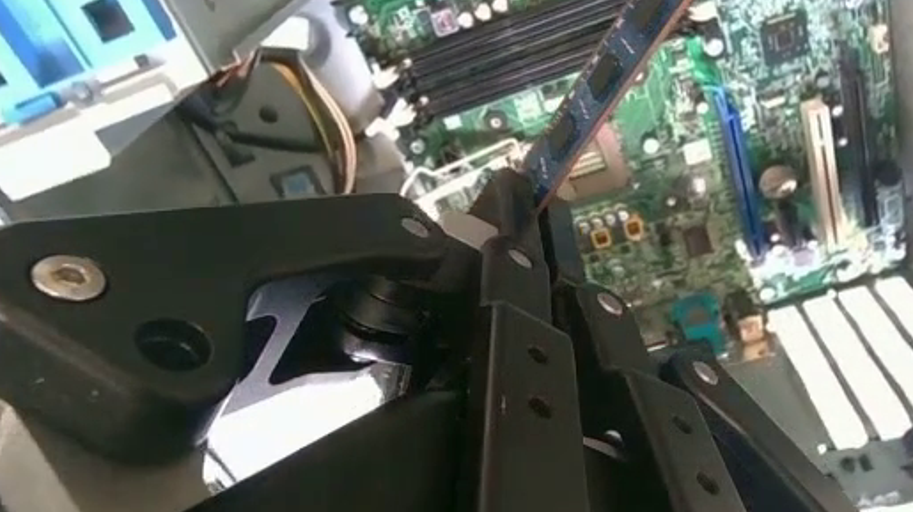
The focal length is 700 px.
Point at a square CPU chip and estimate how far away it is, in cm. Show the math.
Position in the image: (784, 32)
Edge pixels: (762, 46), (807, 32)
Size in the image = sqrt((807 - 762)^2 + (46 - 32)^2) = 47 px
Physical size ≈ 2.2 cm
Depth = focal length * physical size / size in the image = 700 * 2.2 / 47 = 32.8 cm
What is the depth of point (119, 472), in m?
0.066
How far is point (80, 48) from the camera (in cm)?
19.0
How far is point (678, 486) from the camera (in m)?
0.077
